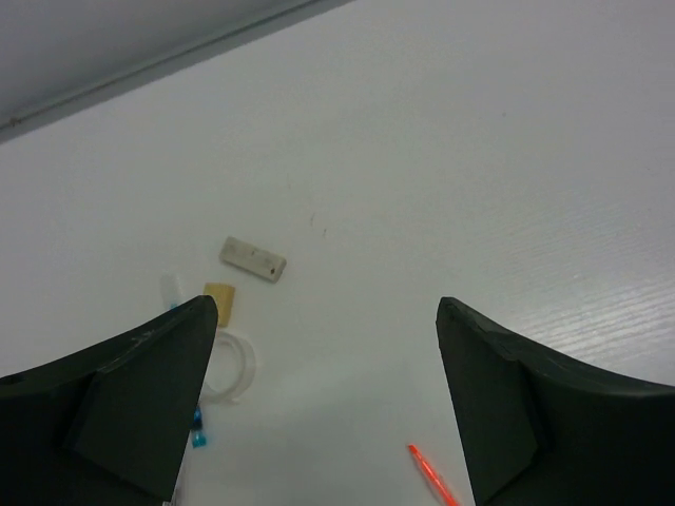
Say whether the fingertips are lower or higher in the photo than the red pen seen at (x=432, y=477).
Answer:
Higher.
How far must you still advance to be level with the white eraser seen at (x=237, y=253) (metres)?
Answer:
Roughly 0.136 metres.
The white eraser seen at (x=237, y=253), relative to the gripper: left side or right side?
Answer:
Left.
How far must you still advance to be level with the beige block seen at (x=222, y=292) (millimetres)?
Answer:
Roughly 105 millimetres.
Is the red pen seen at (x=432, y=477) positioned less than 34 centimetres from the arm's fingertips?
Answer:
Yes.
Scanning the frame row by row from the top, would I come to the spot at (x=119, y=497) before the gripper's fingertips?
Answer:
No.
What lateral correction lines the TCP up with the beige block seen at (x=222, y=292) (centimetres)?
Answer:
Left 8.8 centimetres.
